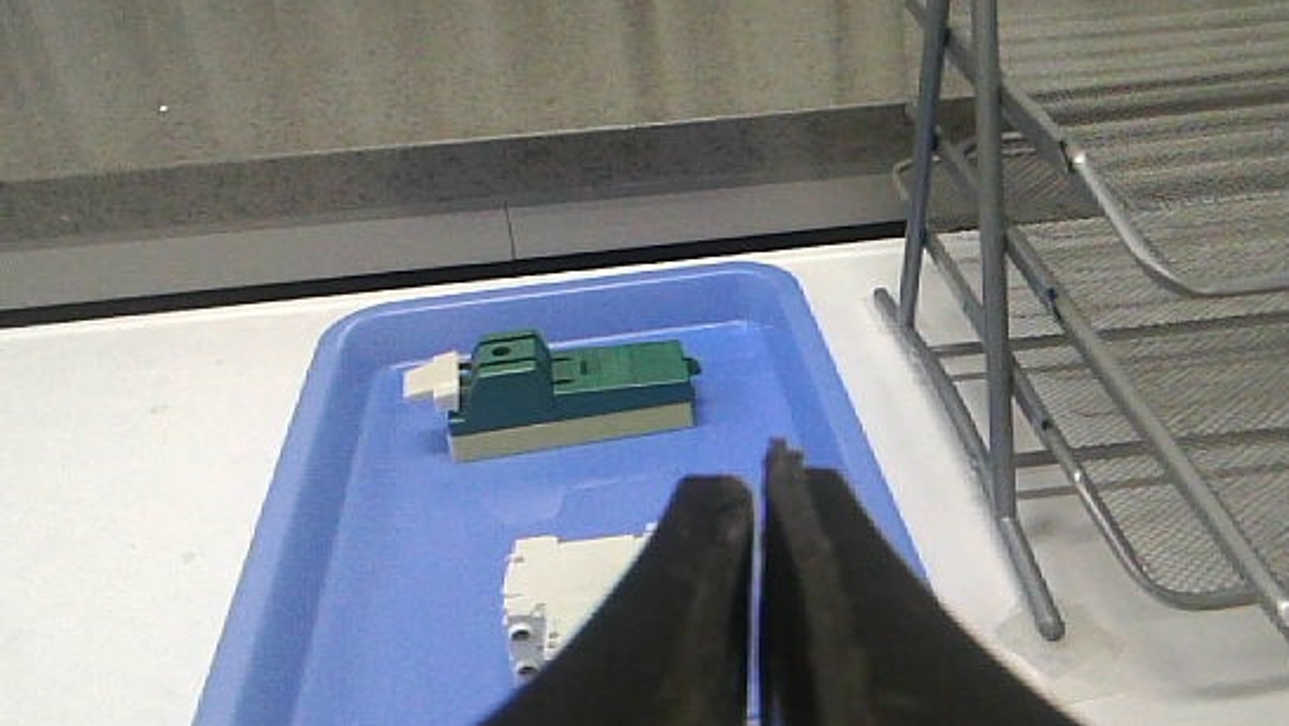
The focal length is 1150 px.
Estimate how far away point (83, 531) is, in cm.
54.3
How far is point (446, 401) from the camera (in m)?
0.55
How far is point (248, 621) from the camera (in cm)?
44.1
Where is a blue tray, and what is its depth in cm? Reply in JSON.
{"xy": [364, 651], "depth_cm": 45.8}
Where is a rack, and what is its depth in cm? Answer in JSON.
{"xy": [1254, 354], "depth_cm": 58.2}
